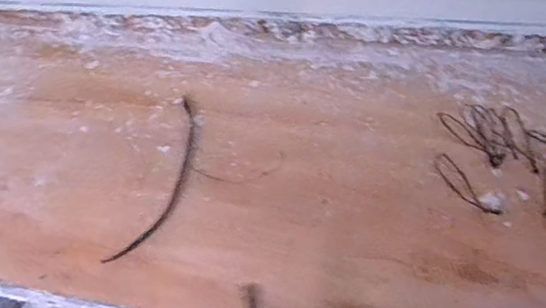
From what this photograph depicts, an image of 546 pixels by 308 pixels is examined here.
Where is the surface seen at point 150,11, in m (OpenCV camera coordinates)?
(-0.224, -0.259, 0.815)

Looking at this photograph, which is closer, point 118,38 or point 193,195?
point 193,195

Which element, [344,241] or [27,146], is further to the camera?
[27,146]

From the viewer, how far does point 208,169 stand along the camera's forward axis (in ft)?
2.03

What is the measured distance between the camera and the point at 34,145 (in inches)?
26.80

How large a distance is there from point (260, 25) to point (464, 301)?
0.52m

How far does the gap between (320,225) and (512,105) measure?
0.34 m

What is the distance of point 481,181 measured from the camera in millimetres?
569

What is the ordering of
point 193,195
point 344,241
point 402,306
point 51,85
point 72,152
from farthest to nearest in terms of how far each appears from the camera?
1. point 51,85
2. point 72,152
3. point 193,195
4. point 344,241
5. point 402,306

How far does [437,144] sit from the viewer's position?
0.61m

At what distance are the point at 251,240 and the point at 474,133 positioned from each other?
0.34 meters

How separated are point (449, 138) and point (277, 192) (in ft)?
0.82

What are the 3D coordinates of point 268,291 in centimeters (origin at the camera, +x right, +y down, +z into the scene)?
(-0.6, 15.5, 50.3)

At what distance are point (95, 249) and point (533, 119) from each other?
617 millimetres

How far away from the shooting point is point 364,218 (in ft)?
1.82

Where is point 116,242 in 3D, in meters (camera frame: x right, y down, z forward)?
(-0.196, 0.111, 0.558)

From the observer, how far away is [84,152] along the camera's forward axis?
65.9 centimetres

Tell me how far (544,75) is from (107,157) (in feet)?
2.17

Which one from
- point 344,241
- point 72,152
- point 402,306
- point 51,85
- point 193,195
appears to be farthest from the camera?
point 51,85

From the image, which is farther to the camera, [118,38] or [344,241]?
[118,38]

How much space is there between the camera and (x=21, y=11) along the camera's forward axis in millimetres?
847

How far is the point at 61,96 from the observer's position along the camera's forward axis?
73.8 cm

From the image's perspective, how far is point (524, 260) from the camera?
50.1cm
